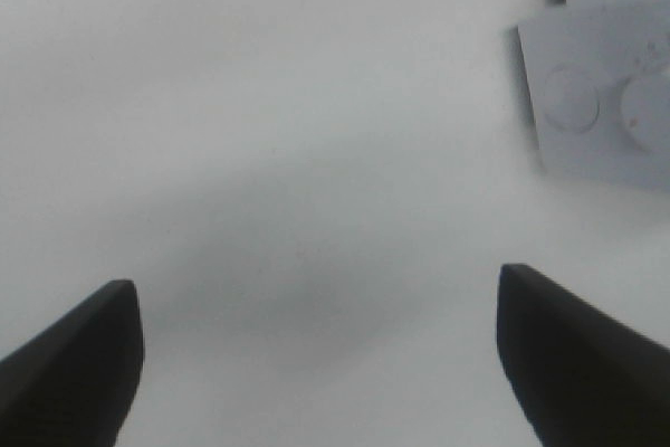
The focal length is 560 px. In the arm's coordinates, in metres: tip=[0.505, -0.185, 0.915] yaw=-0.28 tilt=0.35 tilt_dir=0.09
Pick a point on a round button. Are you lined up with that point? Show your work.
Round button: pixel (572, 106)
Where the gripper would land: (196, 154)
Error right in the image ≈ 0.182 m
Error up in the image ≈ 0.022 m
Image right, in the arm's axes = (cos(yaw), sin(yaw)) = (cos(-0.28), sin(-0.28)) = (0.961, -0.276)
Image up, in the arm's axes = (-sin(yaw), cos(yaw)) = (0.276, 0.961)
Move = error right × image right + error up × image up = 0.182 × (0.961, -0.276) + 0.022 × (0.276, 0.961) = (0.181, -0.029) m
Target = tip + move = (0.505, -0.185) + (0.181, -0.029) = (0.686, -0.214) m
Length of the move = √(0.181² + (-0.029)²) = 0.183 m
Lined up (within 0.02 m)? 0.183 ≥ 0.02, so no
